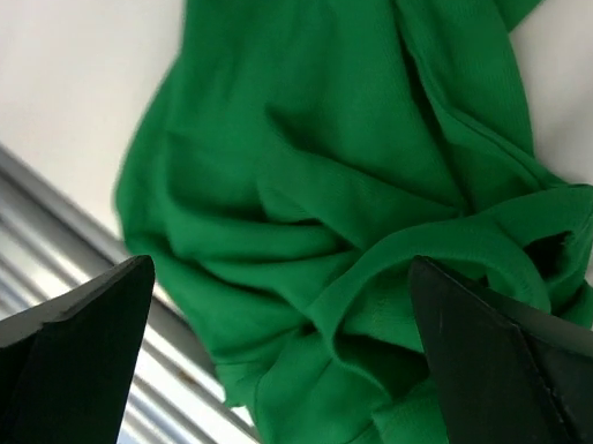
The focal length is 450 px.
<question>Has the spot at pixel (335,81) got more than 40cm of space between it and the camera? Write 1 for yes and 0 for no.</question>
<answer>0</answer>
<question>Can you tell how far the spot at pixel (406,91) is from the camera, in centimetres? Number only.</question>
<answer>18.9</answer>
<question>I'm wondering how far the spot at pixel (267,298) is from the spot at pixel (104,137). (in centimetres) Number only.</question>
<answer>14.5</answer>
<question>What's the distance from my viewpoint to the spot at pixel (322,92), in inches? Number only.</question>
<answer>8.0</answer>
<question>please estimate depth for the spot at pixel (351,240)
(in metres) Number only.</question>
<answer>0.215</answer>
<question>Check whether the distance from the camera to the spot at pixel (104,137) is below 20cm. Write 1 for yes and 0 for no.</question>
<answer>0</answer>
